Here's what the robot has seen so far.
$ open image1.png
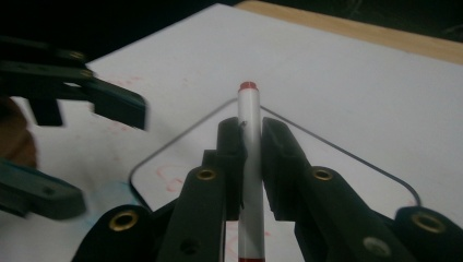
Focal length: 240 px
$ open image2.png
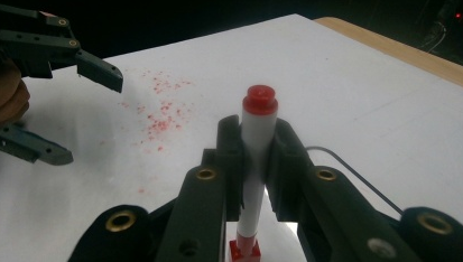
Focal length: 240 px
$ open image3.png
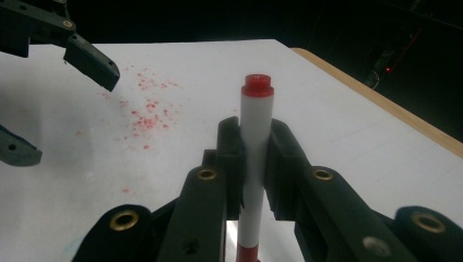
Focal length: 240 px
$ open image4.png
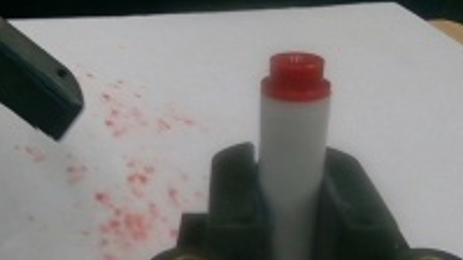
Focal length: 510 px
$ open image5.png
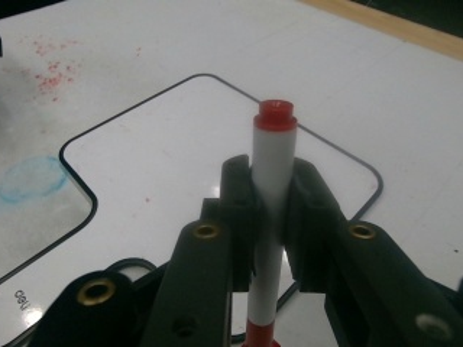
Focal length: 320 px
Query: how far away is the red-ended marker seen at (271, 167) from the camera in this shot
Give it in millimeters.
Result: 85 millimeters
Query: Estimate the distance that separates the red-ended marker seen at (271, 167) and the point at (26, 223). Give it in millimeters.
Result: 197 millimeters
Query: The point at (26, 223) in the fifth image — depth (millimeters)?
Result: 212 millimeters
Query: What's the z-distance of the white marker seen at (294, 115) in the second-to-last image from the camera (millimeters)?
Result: 82 millimeters
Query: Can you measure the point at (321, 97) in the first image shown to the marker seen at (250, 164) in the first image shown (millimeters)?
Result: 214 millimeters
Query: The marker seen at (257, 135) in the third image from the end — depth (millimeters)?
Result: 86 millimeters
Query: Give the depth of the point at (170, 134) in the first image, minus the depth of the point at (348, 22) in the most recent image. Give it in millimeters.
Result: -123 millimeters
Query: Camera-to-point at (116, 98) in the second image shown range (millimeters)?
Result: 283 millimeters
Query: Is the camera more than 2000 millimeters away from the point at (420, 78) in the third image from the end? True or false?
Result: false
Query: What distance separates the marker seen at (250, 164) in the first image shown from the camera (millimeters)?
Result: 93 millimeters
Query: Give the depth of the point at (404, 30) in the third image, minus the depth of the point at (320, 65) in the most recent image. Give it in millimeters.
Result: 1231 millimeters
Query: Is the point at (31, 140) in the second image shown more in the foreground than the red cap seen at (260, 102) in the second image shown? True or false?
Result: false
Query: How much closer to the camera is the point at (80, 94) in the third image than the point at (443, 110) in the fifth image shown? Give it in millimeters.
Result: 38 millimeters
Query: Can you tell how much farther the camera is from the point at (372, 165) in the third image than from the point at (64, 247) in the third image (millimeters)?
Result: 113 millimeters
